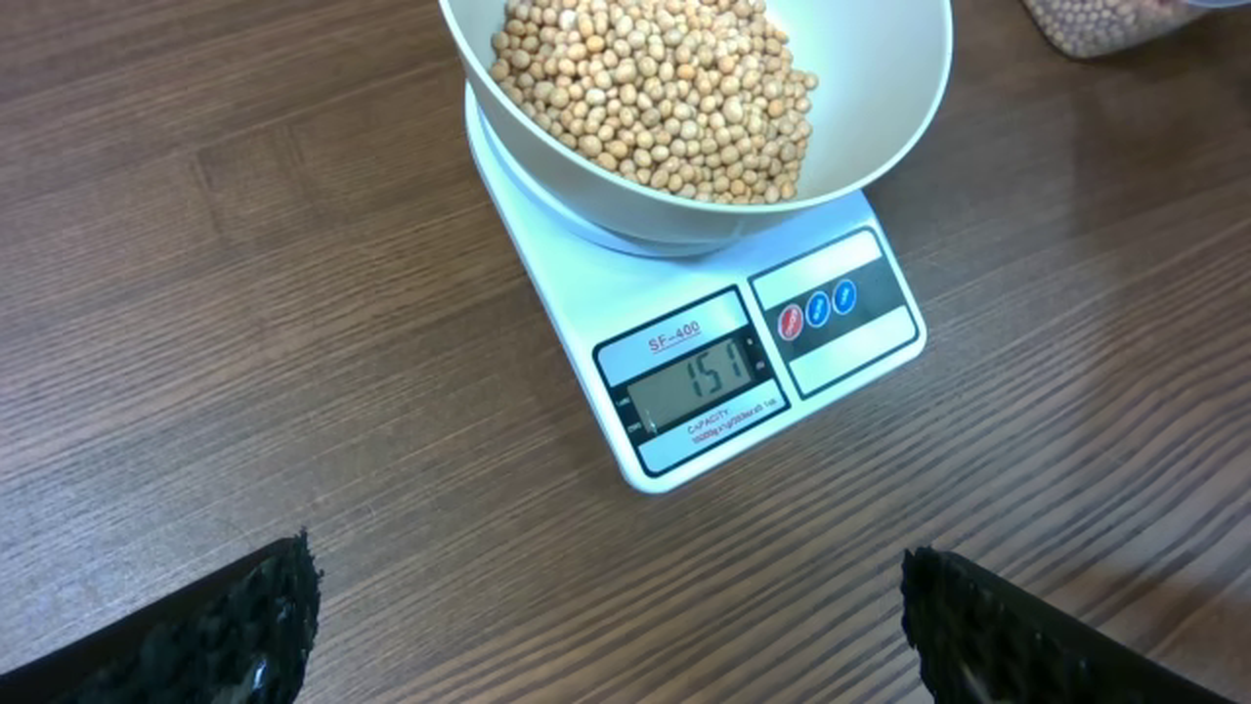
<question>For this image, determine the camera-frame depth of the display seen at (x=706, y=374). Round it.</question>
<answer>25 cm</answer>
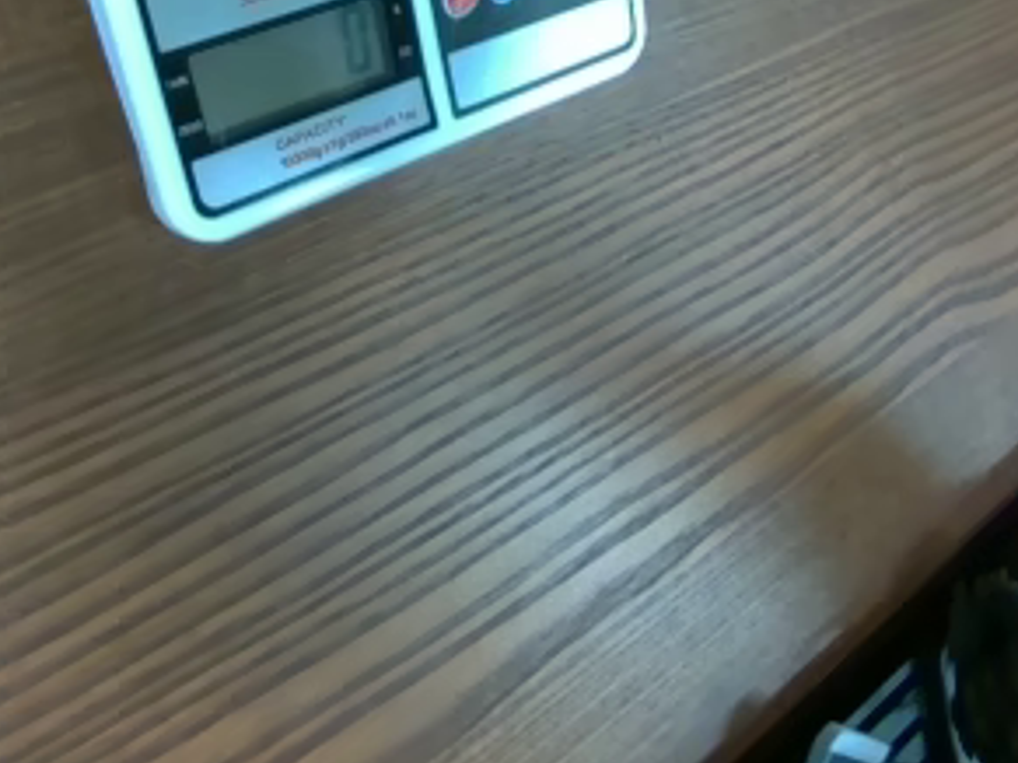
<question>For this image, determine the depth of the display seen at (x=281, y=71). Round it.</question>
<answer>26 cm</answer>
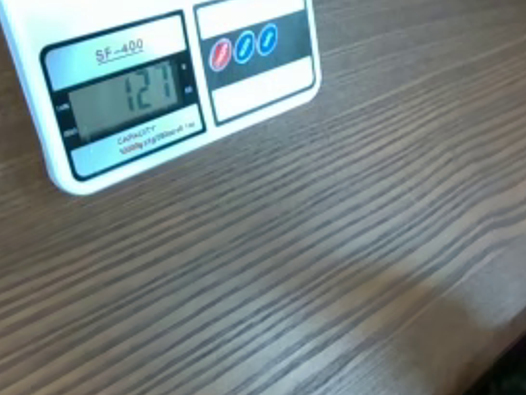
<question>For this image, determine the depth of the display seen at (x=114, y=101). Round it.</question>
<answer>26 cm</answer>
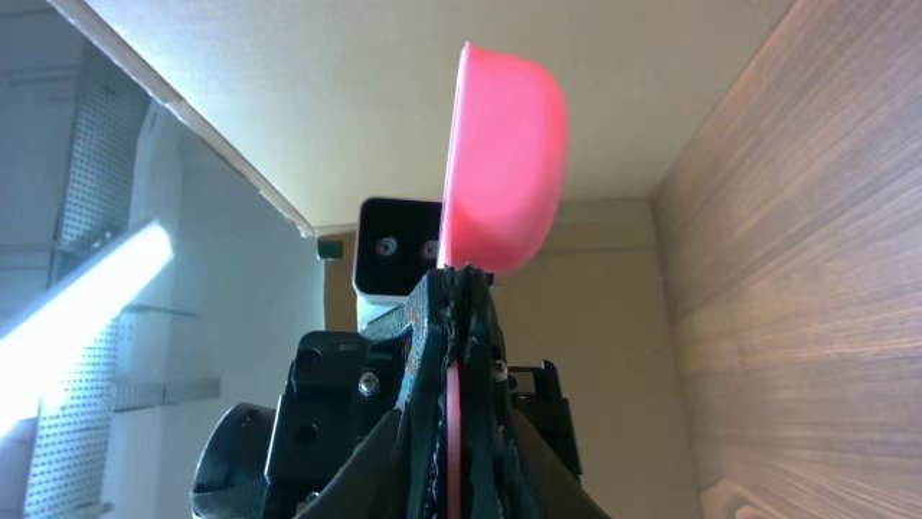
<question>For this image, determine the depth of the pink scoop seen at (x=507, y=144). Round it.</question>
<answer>12 cm</answer>
